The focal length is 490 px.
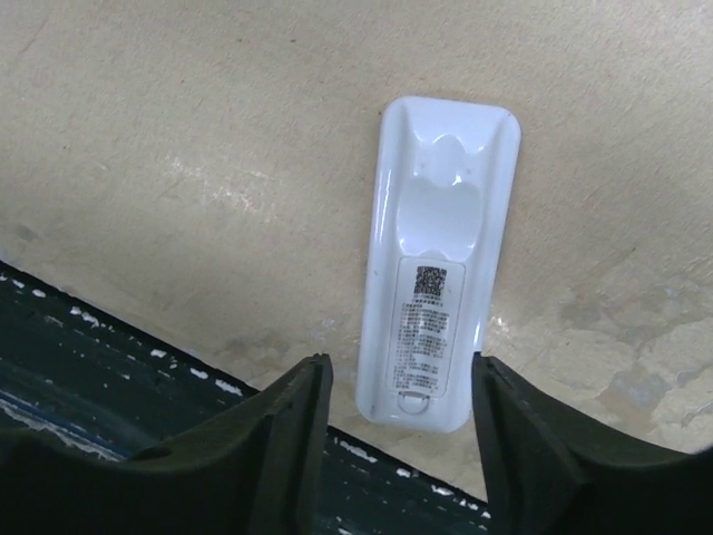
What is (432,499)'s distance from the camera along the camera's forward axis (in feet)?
0.754

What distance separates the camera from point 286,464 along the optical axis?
9.2 cm

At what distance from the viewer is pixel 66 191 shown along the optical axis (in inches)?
8.43

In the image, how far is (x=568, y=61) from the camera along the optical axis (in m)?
0.165

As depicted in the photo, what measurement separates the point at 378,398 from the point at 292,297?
0.056 meters

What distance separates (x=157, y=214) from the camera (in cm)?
21.0

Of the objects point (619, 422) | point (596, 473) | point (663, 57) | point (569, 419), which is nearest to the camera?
point (596, 473)

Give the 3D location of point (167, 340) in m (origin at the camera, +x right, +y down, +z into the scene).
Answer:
(-0.085, 0.033, 0.229)

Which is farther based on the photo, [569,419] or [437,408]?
[437,408]

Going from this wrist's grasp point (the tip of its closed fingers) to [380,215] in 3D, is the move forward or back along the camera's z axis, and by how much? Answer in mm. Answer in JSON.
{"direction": "forward", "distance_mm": 26}

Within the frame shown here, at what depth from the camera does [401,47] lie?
0.174 m

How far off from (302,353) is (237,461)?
0.495 ft

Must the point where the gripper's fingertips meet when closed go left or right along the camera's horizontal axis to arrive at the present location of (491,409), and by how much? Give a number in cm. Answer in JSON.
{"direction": "right", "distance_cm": 1.7}

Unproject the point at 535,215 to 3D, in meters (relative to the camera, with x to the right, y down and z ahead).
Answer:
(0.070, -0.020, 0.183)

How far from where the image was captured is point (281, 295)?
0.212 m

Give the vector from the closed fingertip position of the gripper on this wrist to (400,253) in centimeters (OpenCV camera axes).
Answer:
(0.2, -3.3, 2.8)

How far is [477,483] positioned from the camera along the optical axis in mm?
226

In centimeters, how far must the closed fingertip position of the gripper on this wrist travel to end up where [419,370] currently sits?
4.6

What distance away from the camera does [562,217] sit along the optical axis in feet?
0.596

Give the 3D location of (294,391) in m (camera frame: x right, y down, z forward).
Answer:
(-0.013, 0.027, 0.106)

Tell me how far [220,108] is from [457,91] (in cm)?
9.1

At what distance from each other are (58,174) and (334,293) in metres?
0.124

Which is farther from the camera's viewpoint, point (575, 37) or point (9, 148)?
point (9, 148)

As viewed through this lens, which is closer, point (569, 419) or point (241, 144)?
point (569, 419)

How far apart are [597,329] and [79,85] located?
22.9 cm

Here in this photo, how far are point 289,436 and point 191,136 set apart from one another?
0.469ft

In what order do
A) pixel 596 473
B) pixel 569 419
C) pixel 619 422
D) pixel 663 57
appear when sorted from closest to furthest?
pixel 596 473
pixel 569 419
pixel 663 57
pixel 619 422
